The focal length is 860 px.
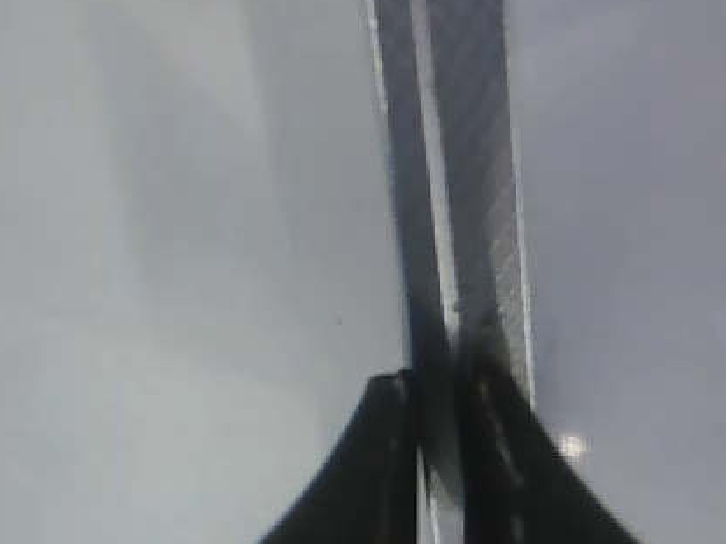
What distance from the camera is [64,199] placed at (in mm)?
109

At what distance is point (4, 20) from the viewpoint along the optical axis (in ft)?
0.33

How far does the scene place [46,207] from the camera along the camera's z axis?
0.11m

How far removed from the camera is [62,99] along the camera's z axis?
10.4cm

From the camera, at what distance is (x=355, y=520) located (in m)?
0.08

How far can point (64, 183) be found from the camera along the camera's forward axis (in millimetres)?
108

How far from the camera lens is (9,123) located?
0.346 ft
